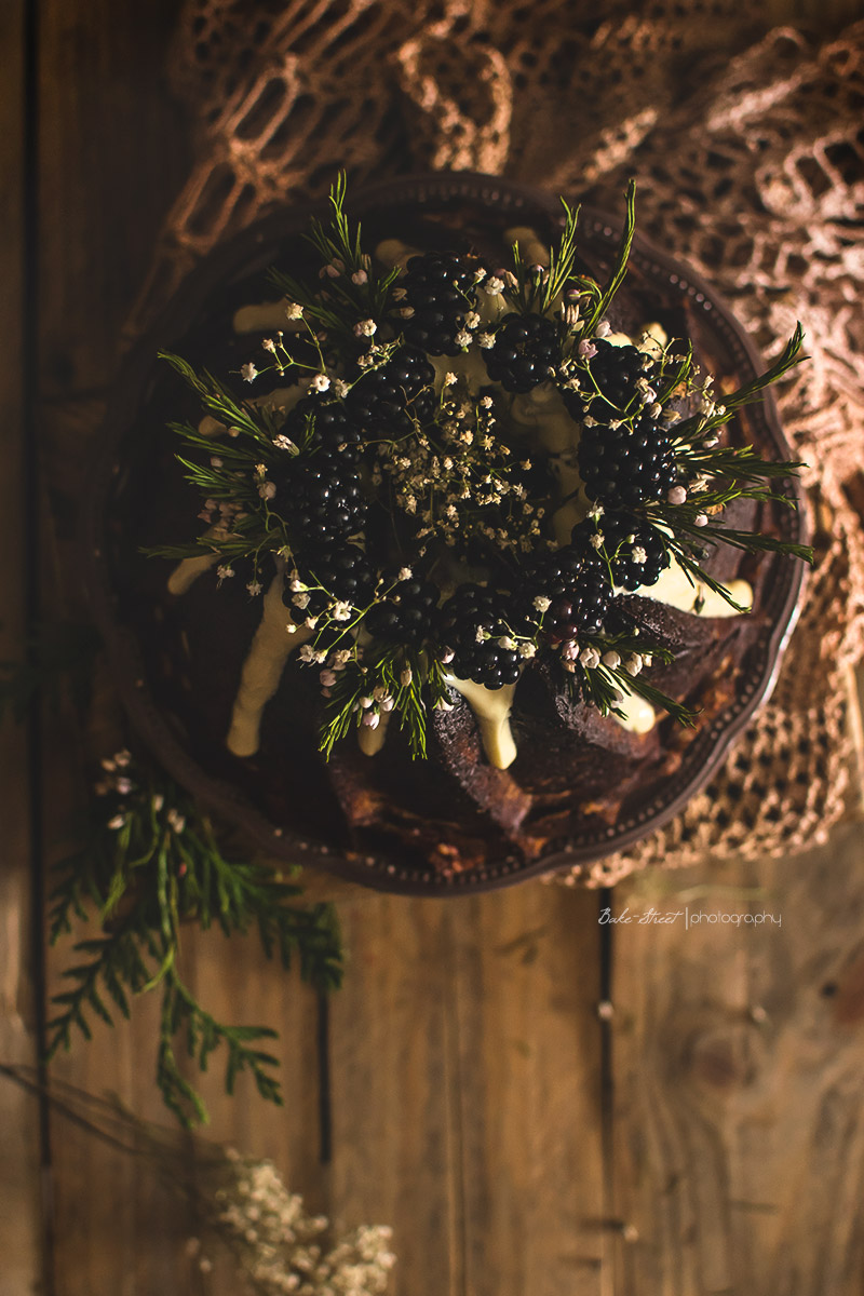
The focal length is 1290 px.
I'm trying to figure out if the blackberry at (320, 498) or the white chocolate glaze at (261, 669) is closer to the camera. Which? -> the blackberry
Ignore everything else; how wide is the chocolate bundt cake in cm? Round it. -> 23 centimeters
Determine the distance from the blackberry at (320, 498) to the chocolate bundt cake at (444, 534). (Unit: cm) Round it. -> 5 centimeters
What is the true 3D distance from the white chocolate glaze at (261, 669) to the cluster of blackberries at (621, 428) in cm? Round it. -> 15 centimeters
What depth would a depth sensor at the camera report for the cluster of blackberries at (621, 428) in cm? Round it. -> 38 centimeters
